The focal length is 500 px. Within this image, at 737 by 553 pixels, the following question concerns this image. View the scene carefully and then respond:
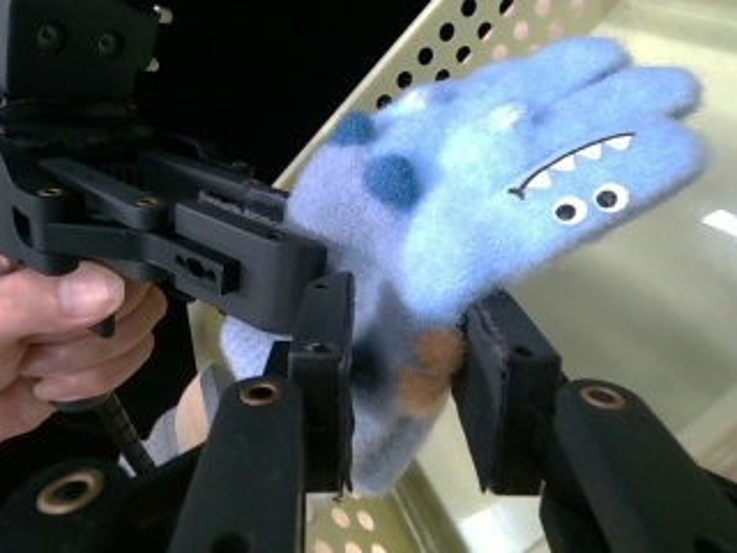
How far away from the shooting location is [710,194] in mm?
203

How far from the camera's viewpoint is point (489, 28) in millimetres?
260

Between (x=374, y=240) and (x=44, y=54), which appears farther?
(x=44, y=54)

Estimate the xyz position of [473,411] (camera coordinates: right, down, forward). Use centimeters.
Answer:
(1.7, 2.2, 8.3)

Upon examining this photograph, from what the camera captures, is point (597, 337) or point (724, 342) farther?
point (597, 337)

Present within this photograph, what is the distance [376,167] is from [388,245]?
1.7 cm

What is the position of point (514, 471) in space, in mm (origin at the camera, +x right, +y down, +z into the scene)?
(22, 29, 75)

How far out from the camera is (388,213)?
0.322 feet

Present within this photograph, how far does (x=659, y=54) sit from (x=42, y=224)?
27.1 cm

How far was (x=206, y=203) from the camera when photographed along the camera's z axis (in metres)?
0.12

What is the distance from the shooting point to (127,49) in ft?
0.55

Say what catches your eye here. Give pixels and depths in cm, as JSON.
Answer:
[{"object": "cuff", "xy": [394, 381], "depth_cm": 9.2}]

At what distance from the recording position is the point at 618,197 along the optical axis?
0.264 ft

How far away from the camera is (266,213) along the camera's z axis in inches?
5.59

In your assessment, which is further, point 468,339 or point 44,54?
point 44,54

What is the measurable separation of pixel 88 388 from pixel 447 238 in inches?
6.36

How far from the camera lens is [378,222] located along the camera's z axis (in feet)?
0.32

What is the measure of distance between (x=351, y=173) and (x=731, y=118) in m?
0.19
